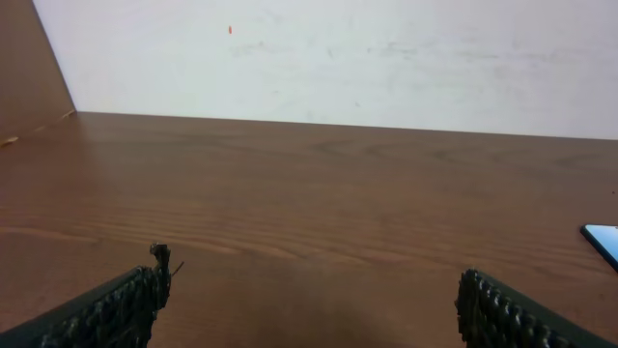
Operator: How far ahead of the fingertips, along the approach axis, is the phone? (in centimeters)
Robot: 21.5
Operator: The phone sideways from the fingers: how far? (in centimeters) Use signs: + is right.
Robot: +32.5
